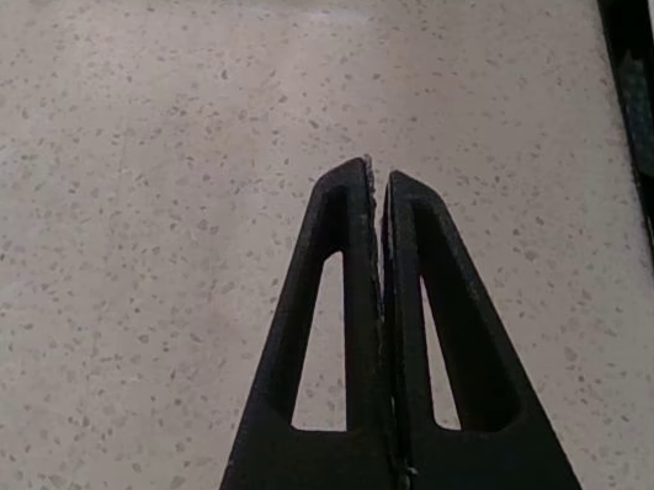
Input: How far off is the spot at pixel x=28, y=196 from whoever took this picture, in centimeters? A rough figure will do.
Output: 31 centimeters.
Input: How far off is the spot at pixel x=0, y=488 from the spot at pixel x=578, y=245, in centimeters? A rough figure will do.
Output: 22 centimeters.
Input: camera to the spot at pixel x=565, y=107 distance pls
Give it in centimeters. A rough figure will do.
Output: 33 centimeters.
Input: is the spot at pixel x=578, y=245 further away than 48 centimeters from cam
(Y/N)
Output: N.
